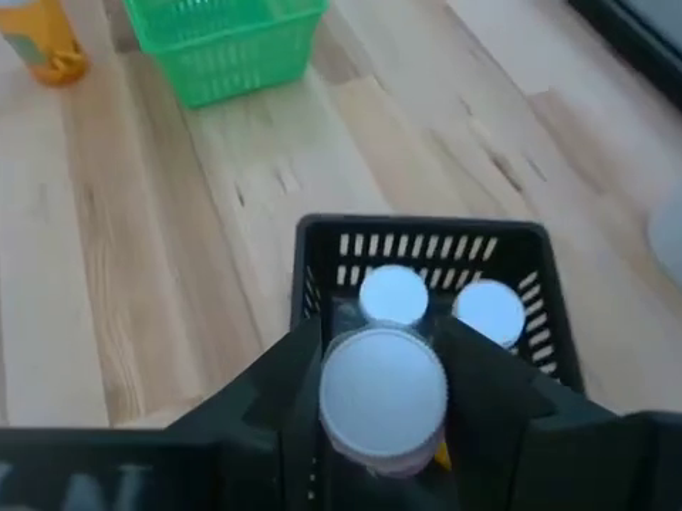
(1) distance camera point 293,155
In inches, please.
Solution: 11.6 in
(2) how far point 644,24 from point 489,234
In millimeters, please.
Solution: 261 mm
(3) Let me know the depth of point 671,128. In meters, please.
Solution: 0.317 m
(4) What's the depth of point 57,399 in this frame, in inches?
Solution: 8.5 in
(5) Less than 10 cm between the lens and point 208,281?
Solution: no
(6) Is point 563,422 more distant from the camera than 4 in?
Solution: no
